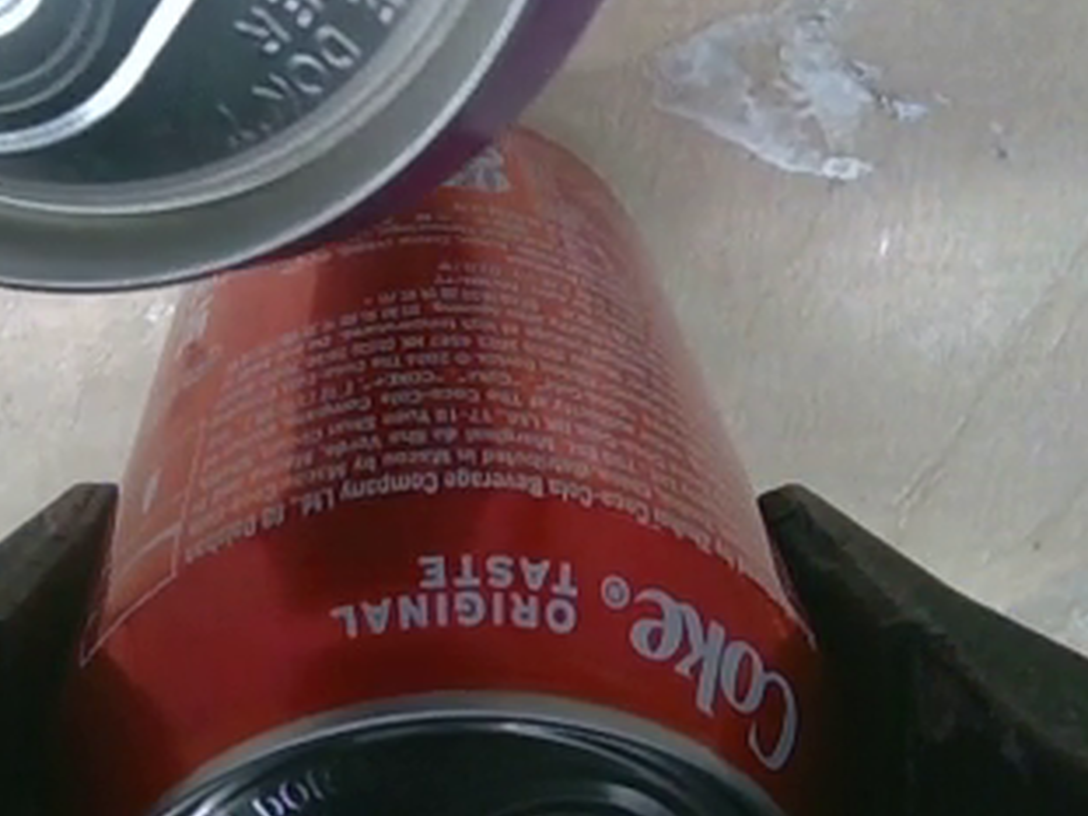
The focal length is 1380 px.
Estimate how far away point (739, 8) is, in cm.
18.0
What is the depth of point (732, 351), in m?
0.202
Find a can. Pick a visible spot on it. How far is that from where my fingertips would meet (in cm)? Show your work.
Where the fingertips would meet: at (449, 518), depth ≈ 15.0 cm
Can: at (449, 740), depth ≈ 8.5 cm
Forward = object depth - fingertip depth = 8.5 - 15.0 = -6.5 cm
Right of the fingertips ≈ 0.0 cm
Down from the fingertips ≈ 0.7 cm
Total distance = √(forward² + right² + down²) = √((-6.5)² + 0.0² + 0.7²) = 6.5 cm
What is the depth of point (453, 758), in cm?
8.6
